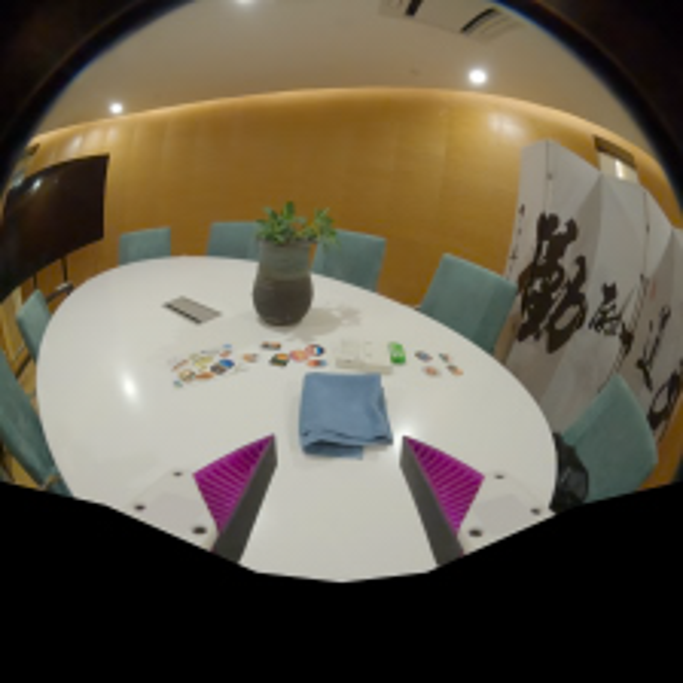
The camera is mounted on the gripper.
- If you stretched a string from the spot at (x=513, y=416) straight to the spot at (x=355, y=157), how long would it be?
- 292.0 cm
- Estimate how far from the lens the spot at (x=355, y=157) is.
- 244.3 cm
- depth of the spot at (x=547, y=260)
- 103.7 cm
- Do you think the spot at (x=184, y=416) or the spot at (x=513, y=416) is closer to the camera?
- The spot at (x=184, y=416)
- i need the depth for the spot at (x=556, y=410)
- 124.5 cm
